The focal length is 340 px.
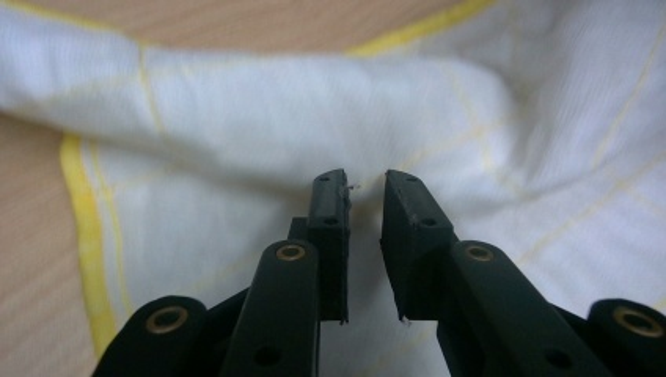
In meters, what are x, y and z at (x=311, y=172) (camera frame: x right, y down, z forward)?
(-0.006, -0.005, 0.102)

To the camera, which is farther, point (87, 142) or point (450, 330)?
point (87, 142)

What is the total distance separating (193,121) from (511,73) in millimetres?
139

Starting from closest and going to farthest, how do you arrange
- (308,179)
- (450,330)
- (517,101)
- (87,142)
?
1. (450,330)
2. (308,179)
3. (87,142)
4. (517,101)

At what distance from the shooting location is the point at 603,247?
4.77 inches

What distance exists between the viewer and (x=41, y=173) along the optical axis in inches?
4.73

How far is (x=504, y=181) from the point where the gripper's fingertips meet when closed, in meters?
0.060

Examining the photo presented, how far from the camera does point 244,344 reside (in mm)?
49

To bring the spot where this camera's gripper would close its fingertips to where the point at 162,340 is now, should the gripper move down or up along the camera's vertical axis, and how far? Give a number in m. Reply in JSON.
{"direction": "down", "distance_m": 0.017}

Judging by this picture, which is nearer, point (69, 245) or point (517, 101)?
point (69, 245)

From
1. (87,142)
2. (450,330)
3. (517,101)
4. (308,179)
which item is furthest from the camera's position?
(517,101)

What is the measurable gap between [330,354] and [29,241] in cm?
10.3

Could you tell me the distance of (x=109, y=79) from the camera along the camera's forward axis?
0.107m

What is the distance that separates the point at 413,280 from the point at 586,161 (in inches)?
4.14

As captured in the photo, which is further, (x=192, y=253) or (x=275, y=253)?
(x=192, y=253)

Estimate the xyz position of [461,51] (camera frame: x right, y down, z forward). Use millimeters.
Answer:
(60, -65, 161)

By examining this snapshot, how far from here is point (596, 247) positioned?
0.397ft

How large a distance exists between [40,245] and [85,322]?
3.1 cm

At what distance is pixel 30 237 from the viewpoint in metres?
0.110

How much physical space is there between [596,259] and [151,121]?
158mm

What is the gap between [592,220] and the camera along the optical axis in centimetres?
12.6

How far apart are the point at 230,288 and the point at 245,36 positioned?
11.3cm

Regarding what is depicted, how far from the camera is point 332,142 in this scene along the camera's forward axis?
0.106 metres

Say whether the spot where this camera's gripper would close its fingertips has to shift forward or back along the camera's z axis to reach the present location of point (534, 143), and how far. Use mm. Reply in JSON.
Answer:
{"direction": "forward", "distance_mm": 23}

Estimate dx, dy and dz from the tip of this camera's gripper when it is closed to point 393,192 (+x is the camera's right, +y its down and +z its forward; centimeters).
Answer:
(0.6, -0.7, -2.3)

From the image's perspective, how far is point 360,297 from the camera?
9.7 cm

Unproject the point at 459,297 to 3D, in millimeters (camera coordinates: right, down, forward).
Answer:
(24, 21, 64)
